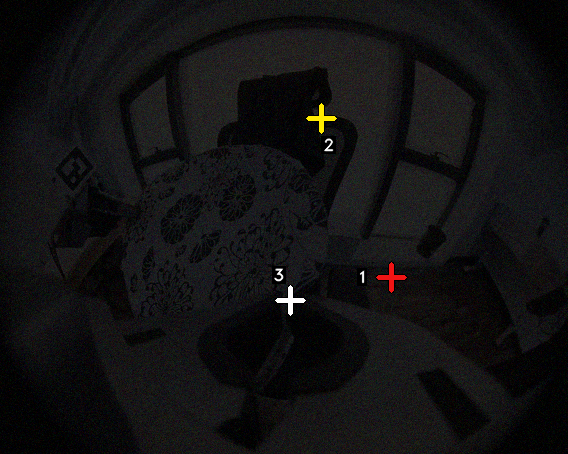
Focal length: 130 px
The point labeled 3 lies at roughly ninety-nine millimetres from the camera.
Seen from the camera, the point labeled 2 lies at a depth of three hundred forty-nine millimetres.
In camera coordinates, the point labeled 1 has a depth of nine hundred ten millimetres.
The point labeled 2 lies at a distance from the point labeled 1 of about one thousand two hundred eighteen millimetres.
